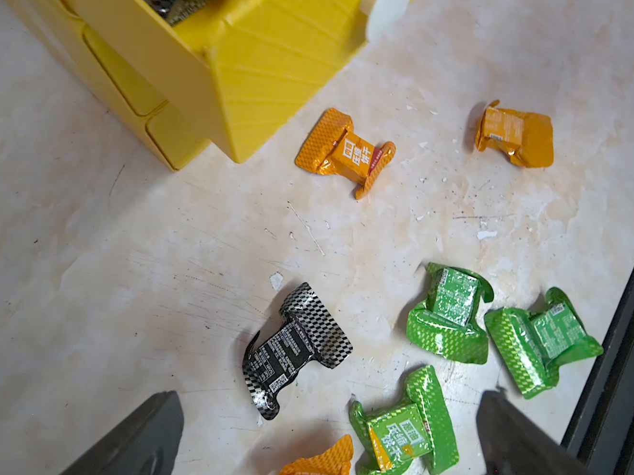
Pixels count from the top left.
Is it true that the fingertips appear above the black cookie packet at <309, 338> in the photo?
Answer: No
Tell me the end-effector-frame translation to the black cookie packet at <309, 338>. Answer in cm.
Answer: Left 0.9cm; down 9.9cm; forward 12.8cm
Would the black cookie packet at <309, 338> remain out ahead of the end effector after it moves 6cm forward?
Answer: Yes
